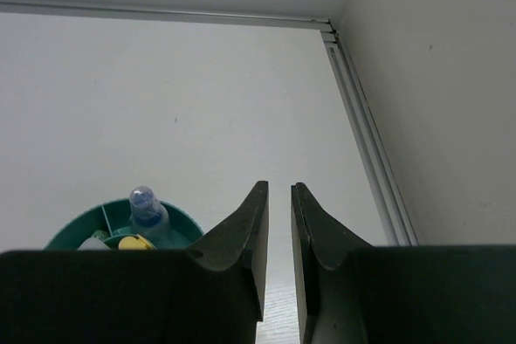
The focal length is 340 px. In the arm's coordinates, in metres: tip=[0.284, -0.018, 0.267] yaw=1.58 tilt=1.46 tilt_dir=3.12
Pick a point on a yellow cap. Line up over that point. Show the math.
Yellow cap: at (138, 239)
Where the gripper would land: (234, 301)
Offset right in the picture ~ -0.085 m
Offset up in the picture ~ 0.020 m
Picture right, in the arm's axes = (cos(yaw), sin(yaw)) = (cos(1.58), sin(1.58)) = (-0.009, 1.000)
Picture up, in the arm's axes = (-sin(yaw), cos(yaw)) = (-1.000, -0.009)
Move = offset right * picture right + offset up * picture up = -0.085 * (-0.009, 1.000) + 0.020 * (-1.000, -0.009) = (-0.019, -0.085) m
New position = tip + move = (0.284, -0.018) + (-0.019, -0.085) = (0.265, -0.103) m
Distance to move = sqrt((-0.019)**2 + (-0.085)**2) = 0.087 m
Lined up already (within 0.02 m)? 0.087 >= 0.02, so no
